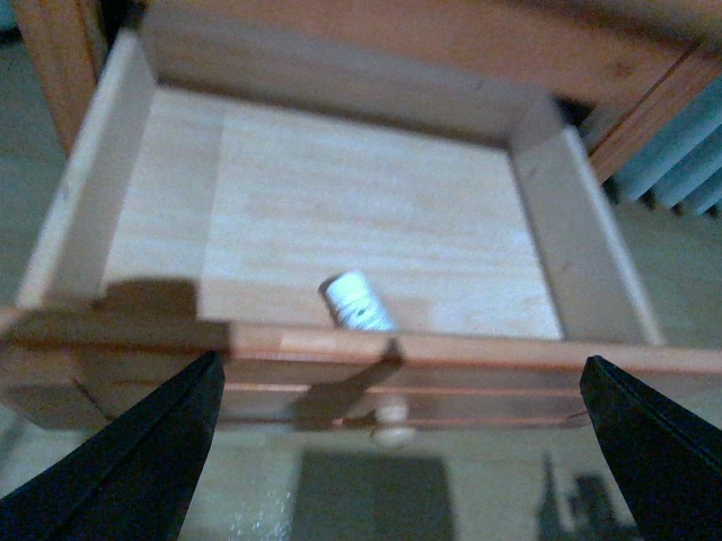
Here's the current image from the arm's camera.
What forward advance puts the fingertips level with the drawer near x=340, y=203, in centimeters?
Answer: About 29.9 cm
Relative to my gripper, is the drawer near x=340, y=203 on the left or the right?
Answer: Left
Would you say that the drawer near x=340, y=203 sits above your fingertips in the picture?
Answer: Yes
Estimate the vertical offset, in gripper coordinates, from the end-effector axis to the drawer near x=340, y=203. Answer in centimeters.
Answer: 7.3 cm down
